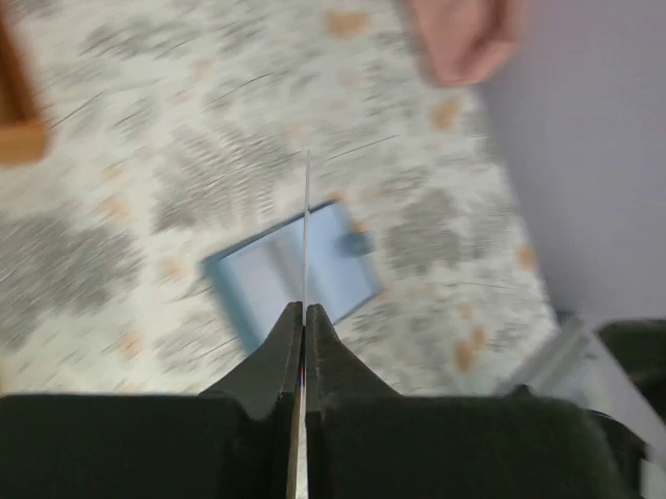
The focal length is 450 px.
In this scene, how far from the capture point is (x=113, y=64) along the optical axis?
1.075 ft

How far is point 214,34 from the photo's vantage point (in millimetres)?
392

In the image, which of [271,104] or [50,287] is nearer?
[50,287]

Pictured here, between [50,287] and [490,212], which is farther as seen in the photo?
[490,212]

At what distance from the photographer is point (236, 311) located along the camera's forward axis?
13.51 inches

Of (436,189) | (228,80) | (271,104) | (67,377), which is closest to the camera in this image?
(67,377)

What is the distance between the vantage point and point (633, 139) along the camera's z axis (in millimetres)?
601

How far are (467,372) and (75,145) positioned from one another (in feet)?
1.489

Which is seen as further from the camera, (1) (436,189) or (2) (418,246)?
(1) (436,189)

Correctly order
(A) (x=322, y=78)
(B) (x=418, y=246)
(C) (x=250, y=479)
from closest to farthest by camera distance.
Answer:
(C) (x=250, y=479), (A) (x=322, y=78), (B) (x=418, y=246)

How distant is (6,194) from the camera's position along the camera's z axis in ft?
0.878

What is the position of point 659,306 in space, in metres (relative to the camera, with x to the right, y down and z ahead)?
(0.460, 0.080, 0.647)

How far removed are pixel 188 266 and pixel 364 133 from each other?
254 millimetres

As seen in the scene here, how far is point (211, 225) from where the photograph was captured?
35.4 centimetres

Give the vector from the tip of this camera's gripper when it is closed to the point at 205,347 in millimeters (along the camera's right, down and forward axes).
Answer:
(-87, 53, 181)

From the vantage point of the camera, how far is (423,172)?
544 millimetres

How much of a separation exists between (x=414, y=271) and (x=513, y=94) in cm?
36.0

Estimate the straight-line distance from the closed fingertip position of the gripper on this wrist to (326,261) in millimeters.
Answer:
256

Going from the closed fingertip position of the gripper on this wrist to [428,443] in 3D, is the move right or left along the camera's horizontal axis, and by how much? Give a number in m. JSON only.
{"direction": "right", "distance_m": 0.016}

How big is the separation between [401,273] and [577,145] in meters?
0.361

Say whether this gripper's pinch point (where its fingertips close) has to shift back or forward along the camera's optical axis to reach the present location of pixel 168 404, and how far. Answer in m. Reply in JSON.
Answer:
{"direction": "back", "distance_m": 0.117}

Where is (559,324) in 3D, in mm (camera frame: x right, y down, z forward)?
(344, 115, 694)

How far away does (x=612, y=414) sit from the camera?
2.401 feet

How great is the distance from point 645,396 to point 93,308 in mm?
360

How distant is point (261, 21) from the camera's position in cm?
43.0

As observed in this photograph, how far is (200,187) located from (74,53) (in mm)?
128

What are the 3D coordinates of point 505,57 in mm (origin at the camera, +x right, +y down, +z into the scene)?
(239, -267, 633)
